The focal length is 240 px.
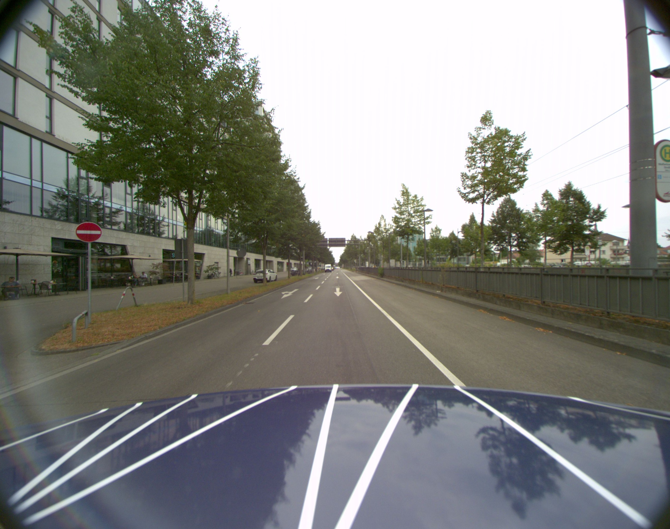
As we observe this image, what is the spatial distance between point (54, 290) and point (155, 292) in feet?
15.9

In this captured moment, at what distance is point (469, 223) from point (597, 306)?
163 feet

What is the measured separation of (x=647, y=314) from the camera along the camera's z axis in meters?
3.98

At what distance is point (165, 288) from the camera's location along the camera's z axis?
2021 centimetres

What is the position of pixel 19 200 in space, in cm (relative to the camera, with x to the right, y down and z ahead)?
(-2297, -486, 1705)

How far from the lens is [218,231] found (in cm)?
3809

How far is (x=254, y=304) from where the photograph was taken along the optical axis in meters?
11.5

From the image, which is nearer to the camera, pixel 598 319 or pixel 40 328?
pixel 598 319

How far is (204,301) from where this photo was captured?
11894 mm

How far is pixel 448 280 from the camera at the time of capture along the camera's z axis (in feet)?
36.6

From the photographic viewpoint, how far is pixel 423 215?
58.5 feet

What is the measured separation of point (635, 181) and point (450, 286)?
22.9 ft

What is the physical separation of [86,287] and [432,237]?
40432mm

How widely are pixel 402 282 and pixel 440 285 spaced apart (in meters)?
6.73

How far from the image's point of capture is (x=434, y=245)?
39.7 metres

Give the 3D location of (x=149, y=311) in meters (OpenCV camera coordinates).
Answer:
(-7.64, 1.79, 9.59)

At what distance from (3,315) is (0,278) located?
6711mm

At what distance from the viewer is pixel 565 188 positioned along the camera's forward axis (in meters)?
28.6

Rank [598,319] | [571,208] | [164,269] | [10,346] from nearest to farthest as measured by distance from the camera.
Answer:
[598,319]
[10,346]
[164,269]
[571,208]

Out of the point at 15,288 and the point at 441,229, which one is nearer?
the point at 15,288

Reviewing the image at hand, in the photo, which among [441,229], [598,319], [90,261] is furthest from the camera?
[441,229]

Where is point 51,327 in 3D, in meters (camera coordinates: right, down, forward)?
(-9.35, 2.00, 7.72)

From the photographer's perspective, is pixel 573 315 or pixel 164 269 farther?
pixel 164 269
